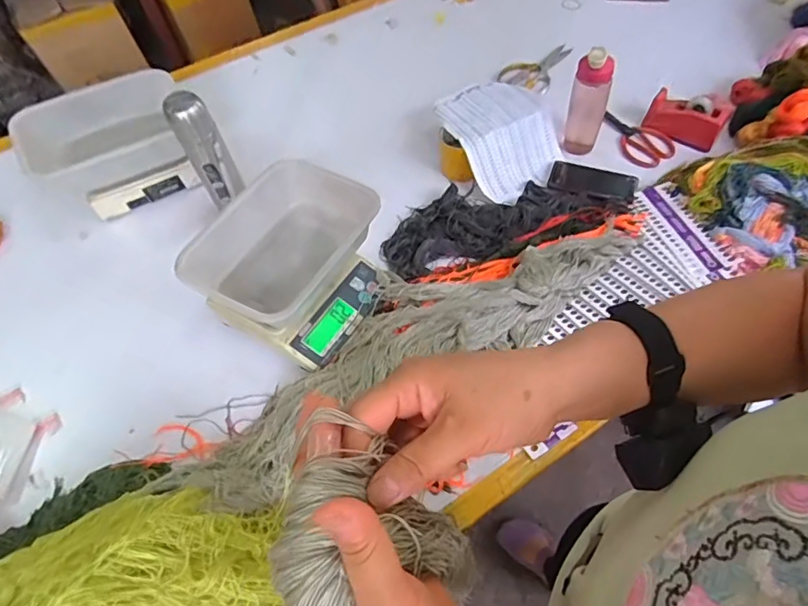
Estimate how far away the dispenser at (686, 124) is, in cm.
104.9
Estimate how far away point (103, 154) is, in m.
0.877
